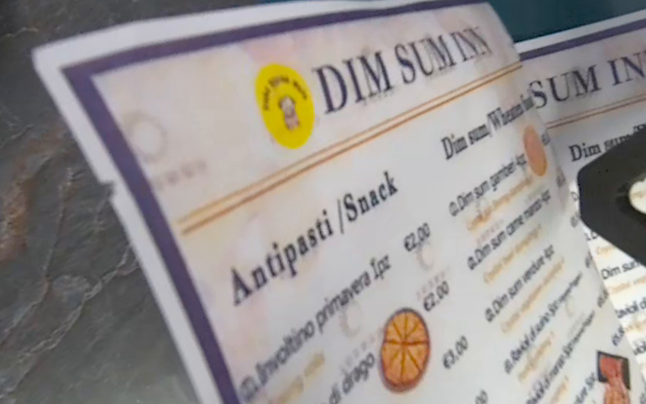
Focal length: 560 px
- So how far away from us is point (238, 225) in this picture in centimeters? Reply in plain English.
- About 7.7 centimetres from the camera.
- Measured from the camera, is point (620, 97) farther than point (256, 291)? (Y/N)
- Y
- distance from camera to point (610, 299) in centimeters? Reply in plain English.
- The depth is 16.7 centimetres.
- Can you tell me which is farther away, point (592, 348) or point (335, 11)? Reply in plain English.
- The more distant is point (592, 348).
